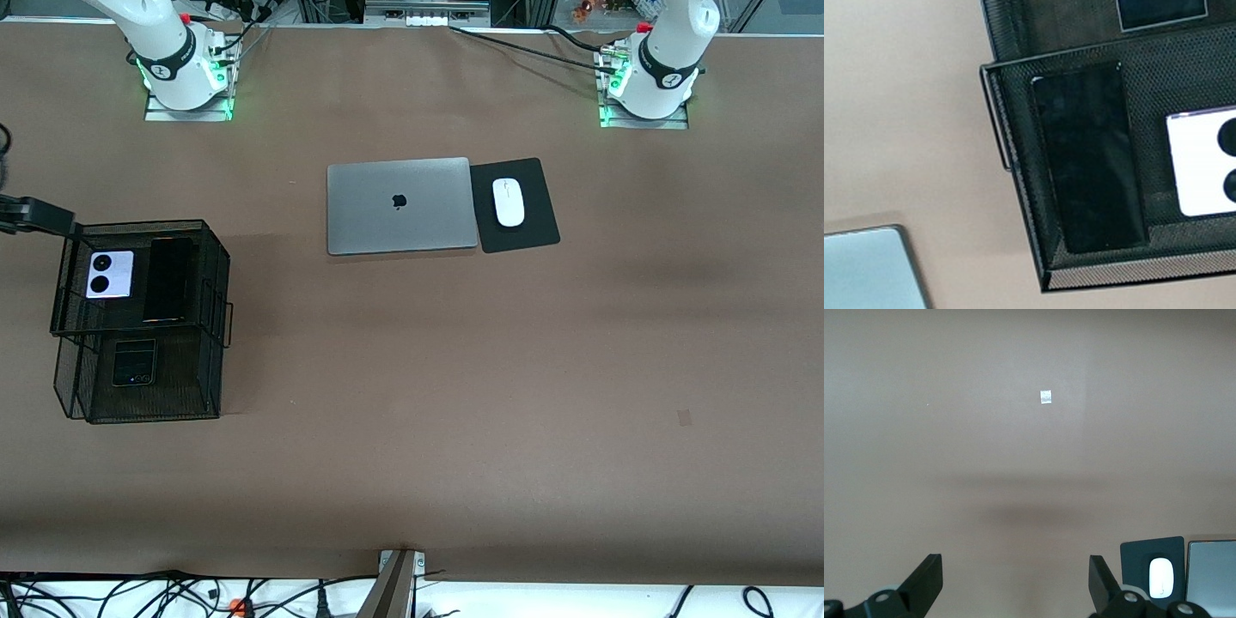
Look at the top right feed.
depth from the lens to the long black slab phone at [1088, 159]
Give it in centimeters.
~43.8 centimeters.
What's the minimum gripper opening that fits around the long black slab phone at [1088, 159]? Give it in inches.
~2.8 inches.
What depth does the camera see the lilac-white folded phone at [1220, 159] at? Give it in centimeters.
~41.1 centimeters.
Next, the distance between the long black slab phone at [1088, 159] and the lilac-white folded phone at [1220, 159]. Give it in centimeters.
~10.5 centimeters.
